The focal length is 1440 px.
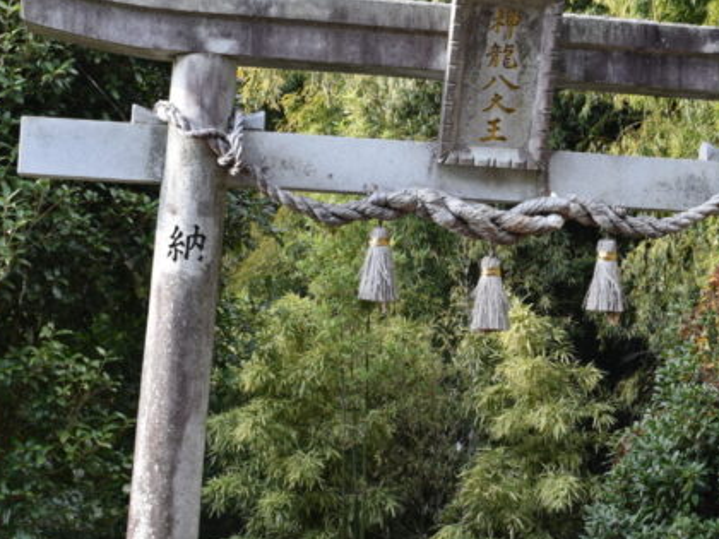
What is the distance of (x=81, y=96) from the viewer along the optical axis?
6576mm

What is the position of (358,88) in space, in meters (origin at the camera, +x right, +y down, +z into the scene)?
(0.00, -1.27, 10.17)

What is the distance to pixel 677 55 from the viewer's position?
5.15 meters

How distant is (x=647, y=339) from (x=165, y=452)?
15.8 feet

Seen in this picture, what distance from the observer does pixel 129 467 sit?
21.2 feet

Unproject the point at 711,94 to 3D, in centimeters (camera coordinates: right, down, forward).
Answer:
(130, -65, 524)

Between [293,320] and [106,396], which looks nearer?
[106,396]

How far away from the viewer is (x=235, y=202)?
6.83 m

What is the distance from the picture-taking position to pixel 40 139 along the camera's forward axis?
4884 millimetres

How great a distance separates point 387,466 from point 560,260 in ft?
5.83

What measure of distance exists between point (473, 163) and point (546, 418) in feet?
12.9

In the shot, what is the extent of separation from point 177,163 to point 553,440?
15.0 ft

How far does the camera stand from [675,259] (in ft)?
28.3

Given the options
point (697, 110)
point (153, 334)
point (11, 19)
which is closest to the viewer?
point (153, 334)

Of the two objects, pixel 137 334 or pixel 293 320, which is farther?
pixel 293 320

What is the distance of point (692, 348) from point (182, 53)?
330cm

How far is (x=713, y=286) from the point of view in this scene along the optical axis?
24.4 feet

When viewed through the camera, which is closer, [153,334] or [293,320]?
[153,334]

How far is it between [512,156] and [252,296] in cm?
566

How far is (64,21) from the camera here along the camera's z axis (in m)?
4.88

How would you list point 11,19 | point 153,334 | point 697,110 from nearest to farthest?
point 153,334 < point 11,19 < point 697,110

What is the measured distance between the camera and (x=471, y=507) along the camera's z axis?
8.94 metres

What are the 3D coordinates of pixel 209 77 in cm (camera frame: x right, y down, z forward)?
(-50, -65, 494)
